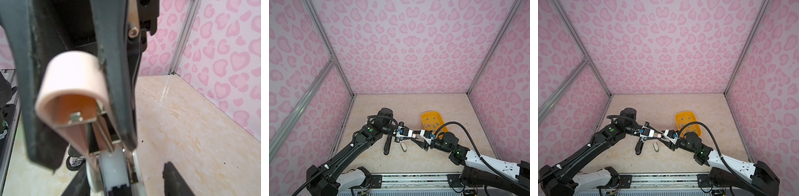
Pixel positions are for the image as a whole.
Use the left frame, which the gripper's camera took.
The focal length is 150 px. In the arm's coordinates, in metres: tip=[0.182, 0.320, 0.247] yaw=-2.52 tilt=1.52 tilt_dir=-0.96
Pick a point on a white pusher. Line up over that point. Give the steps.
White pusher: pixel (115, 171)
Spot straight below the gripper: (124, 170)
Error right in the image ≈ -0.007 m
Error up in the image ≈ -0.008 m
Image right, in the arm's axes = (cos(yaw), sin(yaw)) = (cos(-2.52), sin(-2.52)) = (-0.813, -0.582)
Image up, in the arm's axes = (-sin(yaw), cos(yaw)) = (0.582, -0.813)
Move = error right * image right + error up * image up = -0.007 * (-0.813, -0.582) + (-0.008) * (0.582, -0.813) = (0.001, 0.011) m
Goal = tip + move = (0.182, 0.320) + (0.001, 0.011) = (0.183, 0.331) m
Length of the move = sqrt(0.001^2 + 0.011^2) = 0.011 m
Lined up already (within 0.02 m)? 0.011 < 0.02, so yes
